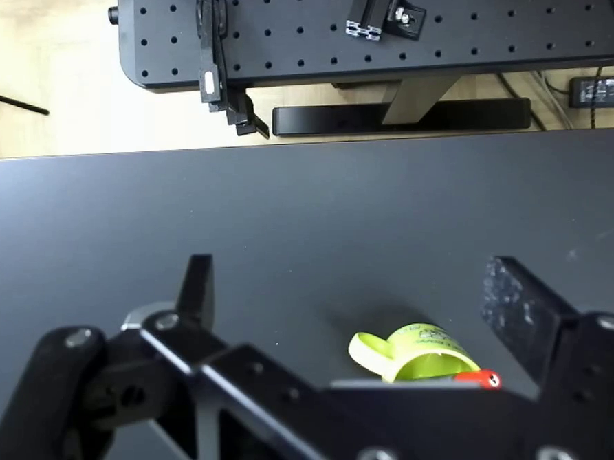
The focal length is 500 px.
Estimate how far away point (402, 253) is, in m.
0.521
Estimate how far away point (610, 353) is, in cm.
9.8
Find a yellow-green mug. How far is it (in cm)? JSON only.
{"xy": [421, 354], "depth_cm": 43.1}
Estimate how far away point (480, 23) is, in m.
0.439
